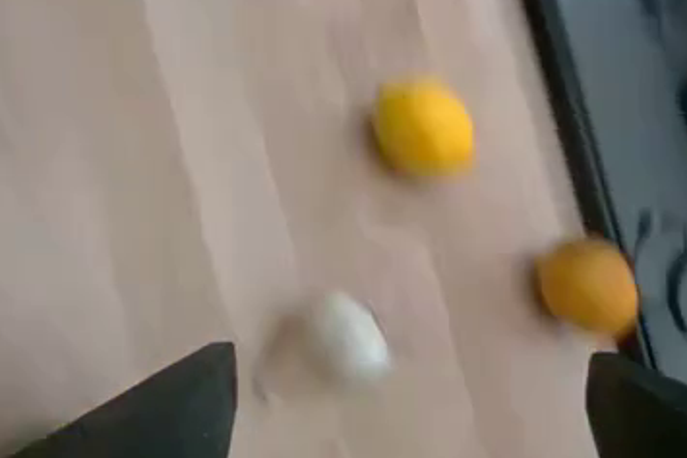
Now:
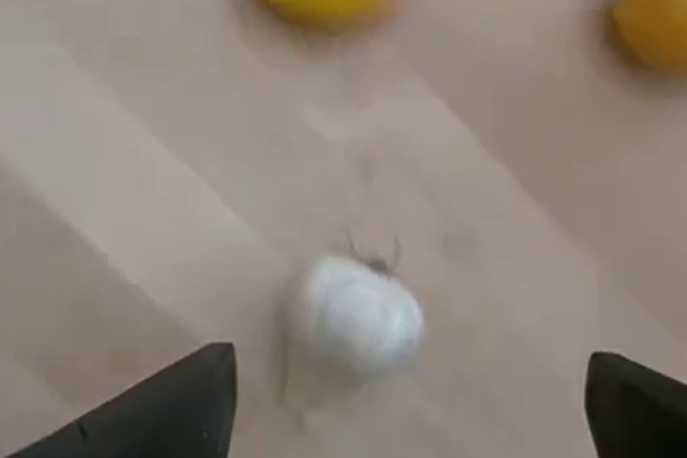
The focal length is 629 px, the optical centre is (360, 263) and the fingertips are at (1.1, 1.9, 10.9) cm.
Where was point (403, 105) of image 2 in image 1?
[410, 241]
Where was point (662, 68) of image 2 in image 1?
[556, 315]
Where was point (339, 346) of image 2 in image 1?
[341, 348]
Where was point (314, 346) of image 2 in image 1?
[323, 340]
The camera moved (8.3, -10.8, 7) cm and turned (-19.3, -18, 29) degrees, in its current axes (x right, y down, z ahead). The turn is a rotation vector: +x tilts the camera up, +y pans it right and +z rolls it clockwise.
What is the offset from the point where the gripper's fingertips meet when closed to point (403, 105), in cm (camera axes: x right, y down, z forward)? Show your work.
Match in image 1: (410, 241)
Lens distortion: small
With the camera's turn undone = (410, 241) rotated by (19.3, 18, -29) degrees = (547, -66)
Disparity in y = -66 − 105 = -171 px
Pixels from centre = -66 − 263 = -329 px
Depth = (focal length × move down − pixels from centre × move ahead) / disparity = (629 × (-10.8) − (-329) × 7) / (-171) = (-6793.2 − (-2303)) / (-171) = -4490.2 / (-171) = 26.3 cm
Right of the camera = (x − centre x) × depth / focal length = (403 − 360) × 26.3 / 629 = 1.8 cm
Down from the camera = (y − centre y) × depth / focal length = (105 − 263) × 26.3 / 629 = -6.6 cm
Offset = (right, down, depth) − fingertips = (1.8, -6.6, 26.3) − (1.1, 1.9, 10.9) = (0.7, -8.5, 15.4) cm
Would closing now pinch that exact spot? no
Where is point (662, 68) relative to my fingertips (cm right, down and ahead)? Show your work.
Match in image 1: (556, 315)
Lens distortion: small
With the camera's turn undone = (556, 315) rotated by (19.3, 18, -29) degrees = (760, -90)
Disparity in y = -90 − 68 = -158 px
Pixels from centre = -90 − 263 = -353 px
Depth = (focal length × move down − pixels from centre × move ahead) / disparity = (629 × (-10.8) − (-353) × 7) / (-158) = (-6793.2 − (-2471)) / (-158) = -4322.2 / (-158) = 27.4 cm
Right of the camera ≈ 13.2 cm
Down from the camera ≈ -8.6 cm
Offset = (right, down, depth) − fingertips = (13.2, -8.6, 27.4) − (1.1, 1.9, 10.9) = (12.1, -10.5, 16.5) cm
Would closing now pinch that exact spot? no
